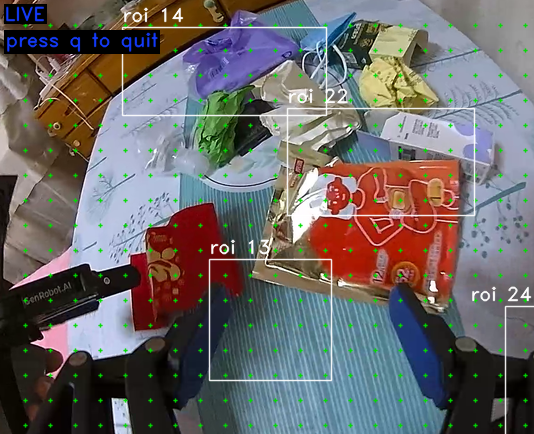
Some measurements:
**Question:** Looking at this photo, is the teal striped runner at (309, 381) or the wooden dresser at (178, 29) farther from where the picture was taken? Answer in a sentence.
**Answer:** I'd go with the wooden dresser.

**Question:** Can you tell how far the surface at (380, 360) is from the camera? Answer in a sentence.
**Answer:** Its depth is about 173 mm.

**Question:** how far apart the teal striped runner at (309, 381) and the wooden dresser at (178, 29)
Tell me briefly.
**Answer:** Close to 925 mm.

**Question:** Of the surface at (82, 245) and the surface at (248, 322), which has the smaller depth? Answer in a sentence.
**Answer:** It's the surface at (248, 322).

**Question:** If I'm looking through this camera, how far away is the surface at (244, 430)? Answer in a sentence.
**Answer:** The camera is 187 mm from the surface at (244, 430).

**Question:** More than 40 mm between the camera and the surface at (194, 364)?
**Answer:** Yep

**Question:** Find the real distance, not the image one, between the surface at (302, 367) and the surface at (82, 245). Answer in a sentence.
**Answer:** That's roughly 359 mm.

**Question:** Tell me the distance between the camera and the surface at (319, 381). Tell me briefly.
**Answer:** Looks like 183 mm.

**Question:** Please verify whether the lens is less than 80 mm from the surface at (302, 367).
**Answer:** Nope

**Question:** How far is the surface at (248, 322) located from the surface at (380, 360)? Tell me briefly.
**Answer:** About 108 mm.

